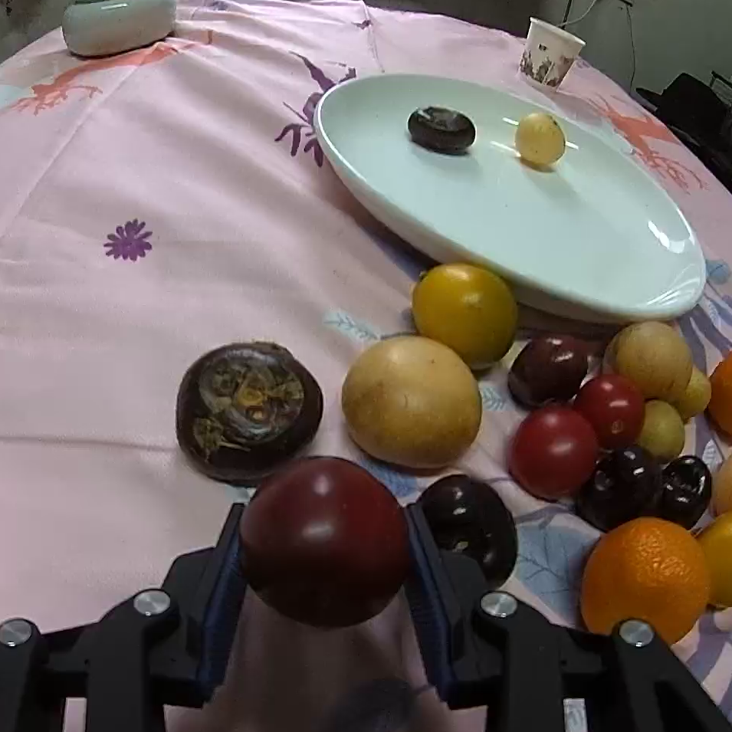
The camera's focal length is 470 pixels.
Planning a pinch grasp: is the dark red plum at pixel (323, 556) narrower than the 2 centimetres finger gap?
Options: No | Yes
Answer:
No
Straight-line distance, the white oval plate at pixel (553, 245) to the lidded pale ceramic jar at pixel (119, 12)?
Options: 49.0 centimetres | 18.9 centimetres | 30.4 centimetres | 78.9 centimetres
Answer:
49.0 centimetres
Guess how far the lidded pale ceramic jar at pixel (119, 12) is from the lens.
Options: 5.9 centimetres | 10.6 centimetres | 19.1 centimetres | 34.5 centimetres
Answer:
34.5 centimetres
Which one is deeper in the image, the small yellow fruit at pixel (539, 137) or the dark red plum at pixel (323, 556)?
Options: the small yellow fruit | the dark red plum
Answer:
the small yellow fruit
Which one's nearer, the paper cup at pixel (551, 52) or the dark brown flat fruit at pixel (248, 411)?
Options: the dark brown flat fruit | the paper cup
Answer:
the dark brown flat fruit
